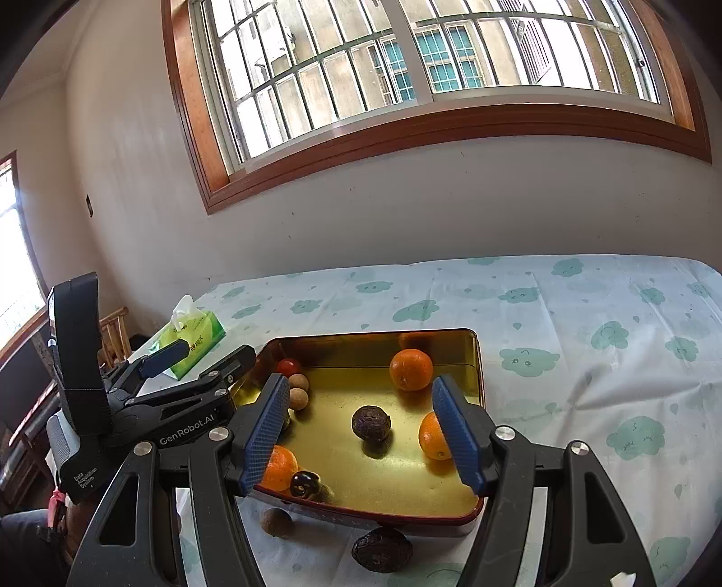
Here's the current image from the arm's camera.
The surface at (456, 232) appears at a camera distance of 572 millimeters.
The straight-line distance between the red tomato located at (289, 366) and the small brown fruit located at (276, 523) is 181 millimeters.
From the lens, the small brown fruit located at (276, 523) is about 155 millimeters away.
The red tomato located at (289, 366) sits 309 millimeters from the camera.
In this image, the depth of the green tissue pack located at (192, 337) is roughly 418 millimeters.
Along the camera's viewing axis, the surface at (540, 243) is 496 millimeters out.
The depth gap between the surface at (377, 435) and the farther surface at (124, 287) is 1512 millimeters.
The green tissue pack located at (192, 337) lies at a distance from the surface at (540, 243) of about 710 millimeters.
